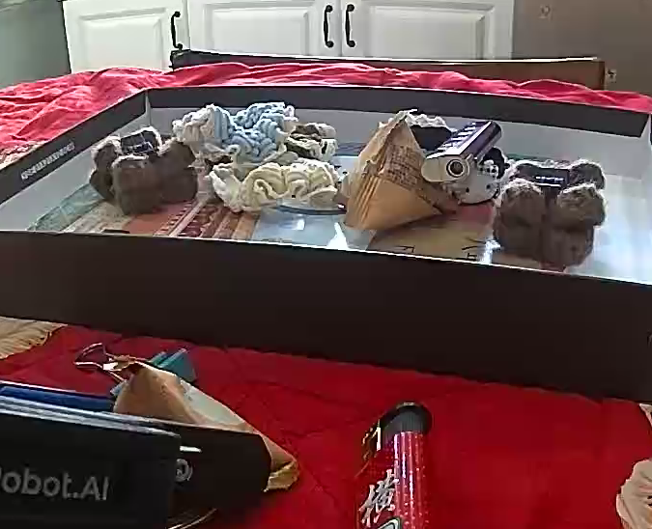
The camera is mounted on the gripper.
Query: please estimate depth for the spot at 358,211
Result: ~31.0 centimetres
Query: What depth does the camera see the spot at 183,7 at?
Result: ~193.4 centimetres
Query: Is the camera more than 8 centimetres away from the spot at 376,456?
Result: yep
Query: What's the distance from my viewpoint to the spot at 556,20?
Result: ~128.7 centimetres
